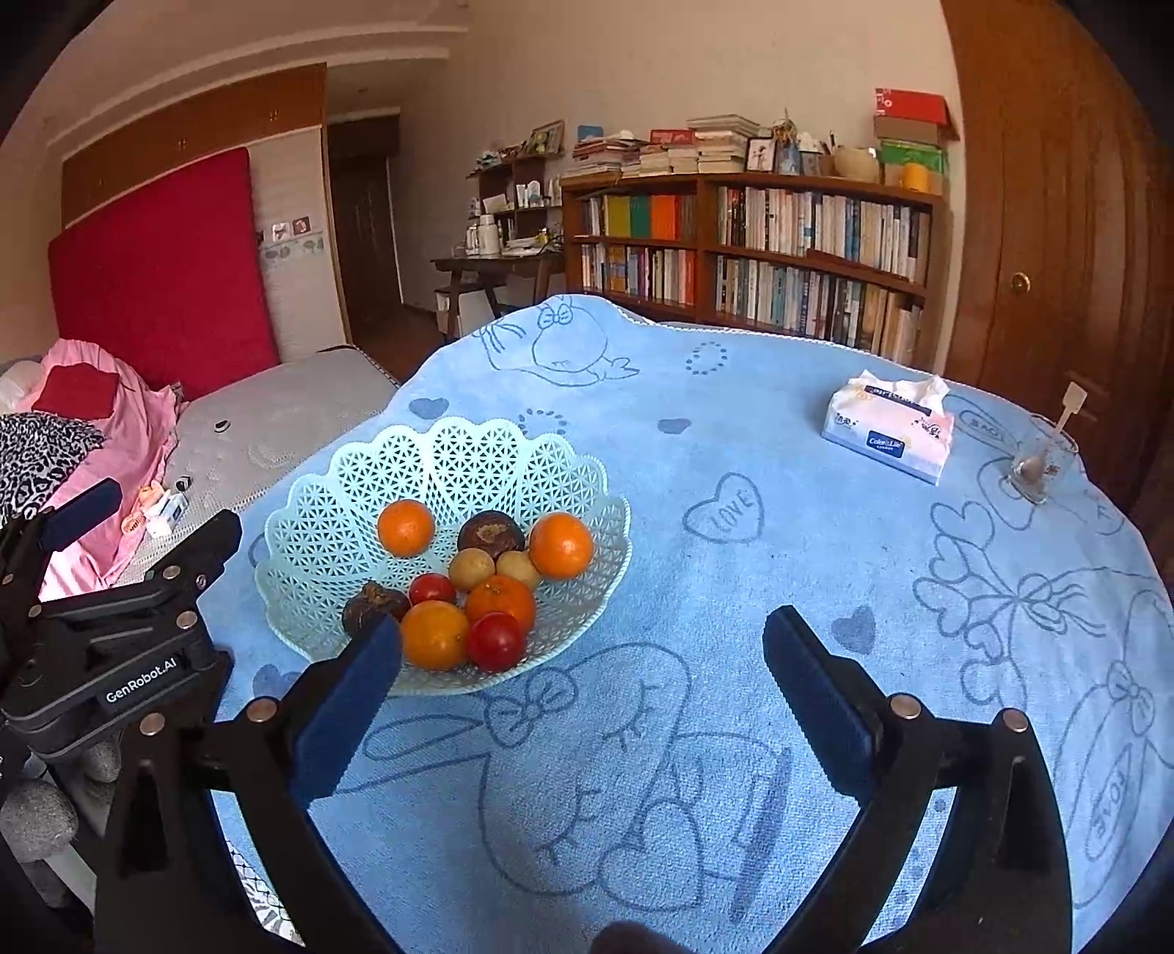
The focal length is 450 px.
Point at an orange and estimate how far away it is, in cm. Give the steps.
Position in the image: (560, 541)
Edge pixels: (561, 512), (561, 579)
Size in pixels = 579 − 512 = 67 px
Actual size ≈ 3.7 cm
Depth = focal length × actual size / size in pixels = 450 × 3.7 / 67 = 24.9 cm
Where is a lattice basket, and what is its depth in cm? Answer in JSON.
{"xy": [467, 468], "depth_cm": 32.6}
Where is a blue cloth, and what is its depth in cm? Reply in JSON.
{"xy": [548, 806], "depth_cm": 15.7}
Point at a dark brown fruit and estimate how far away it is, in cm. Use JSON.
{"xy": [491, 531], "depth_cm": 27.6}
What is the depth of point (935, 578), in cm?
24.2
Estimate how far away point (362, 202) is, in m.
4.251
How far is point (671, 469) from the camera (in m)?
0.361
